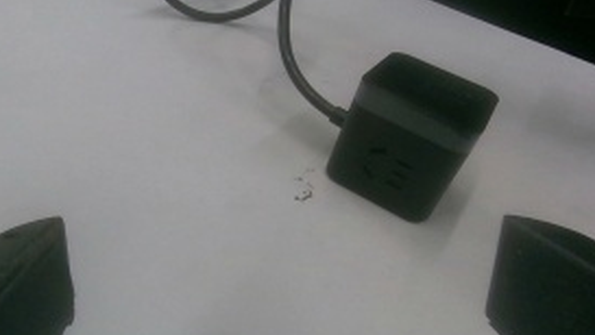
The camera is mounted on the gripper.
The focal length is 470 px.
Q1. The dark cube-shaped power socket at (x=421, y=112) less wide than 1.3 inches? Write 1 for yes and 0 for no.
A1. 0

